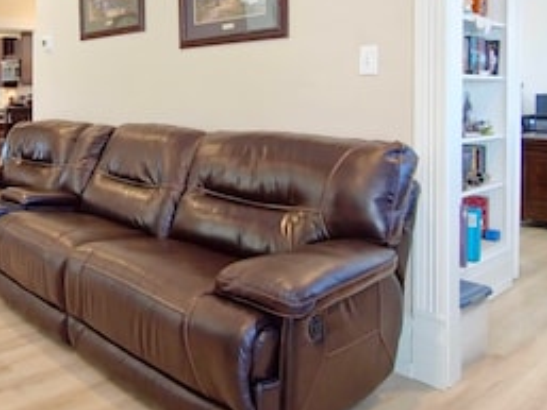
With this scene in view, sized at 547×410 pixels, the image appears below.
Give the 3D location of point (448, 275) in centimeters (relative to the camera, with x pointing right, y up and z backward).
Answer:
(62, -24, -246)

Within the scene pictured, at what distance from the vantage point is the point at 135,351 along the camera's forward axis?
199cm

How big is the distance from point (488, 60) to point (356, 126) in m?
1.29

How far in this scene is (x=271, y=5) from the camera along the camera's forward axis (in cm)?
274

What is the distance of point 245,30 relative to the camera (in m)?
2.86

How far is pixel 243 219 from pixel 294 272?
684mm

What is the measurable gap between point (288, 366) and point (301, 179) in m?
0.80

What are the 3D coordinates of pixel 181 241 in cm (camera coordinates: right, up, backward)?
(-42, -15, -253)

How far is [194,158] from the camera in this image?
2691 mm

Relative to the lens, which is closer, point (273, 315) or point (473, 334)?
point (273, 315)

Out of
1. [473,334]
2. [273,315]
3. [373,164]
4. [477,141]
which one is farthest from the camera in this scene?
[477,141]

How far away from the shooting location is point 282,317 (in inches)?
66.5

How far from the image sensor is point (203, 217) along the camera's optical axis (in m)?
2.48

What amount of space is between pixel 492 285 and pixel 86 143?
7.95 feet

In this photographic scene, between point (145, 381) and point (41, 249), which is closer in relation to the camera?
point (145, 381)

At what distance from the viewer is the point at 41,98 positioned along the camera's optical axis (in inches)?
168

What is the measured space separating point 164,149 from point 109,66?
1.22 metres

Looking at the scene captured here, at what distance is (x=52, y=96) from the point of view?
4167mm

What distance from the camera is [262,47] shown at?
282 cm

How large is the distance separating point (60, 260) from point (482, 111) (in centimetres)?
256

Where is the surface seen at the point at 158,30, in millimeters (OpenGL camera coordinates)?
(-707, 1079, -3295)

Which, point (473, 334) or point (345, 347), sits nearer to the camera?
point (345, 347)

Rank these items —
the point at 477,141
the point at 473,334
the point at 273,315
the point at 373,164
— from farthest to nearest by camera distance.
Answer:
the point at 477,141, the point at 473,334, the point at 373,164, the point at 273,315
